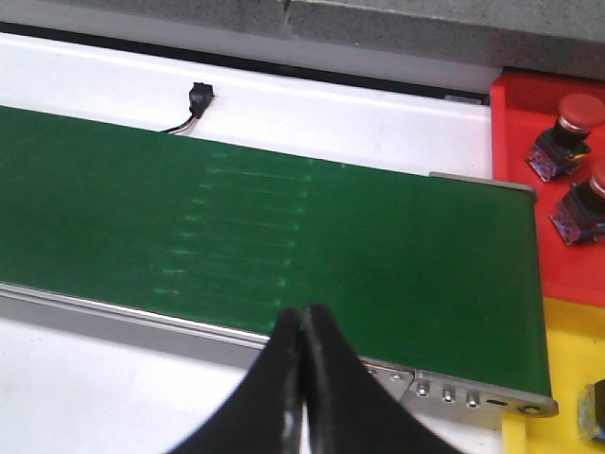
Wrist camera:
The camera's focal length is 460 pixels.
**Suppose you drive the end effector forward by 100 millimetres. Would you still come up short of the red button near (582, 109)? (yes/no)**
yes

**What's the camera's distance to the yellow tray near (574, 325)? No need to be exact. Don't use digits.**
three hundred forty-five millimetres

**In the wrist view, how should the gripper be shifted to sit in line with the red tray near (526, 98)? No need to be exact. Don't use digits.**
two hundred thirty millimetres right; sixteen millimetres up

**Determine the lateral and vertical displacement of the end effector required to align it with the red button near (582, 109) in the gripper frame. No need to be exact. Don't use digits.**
two hundred thirty-one millimetres right; nineteen millimetres up

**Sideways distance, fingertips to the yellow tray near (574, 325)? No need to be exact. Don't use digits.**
two hundred millimetres right

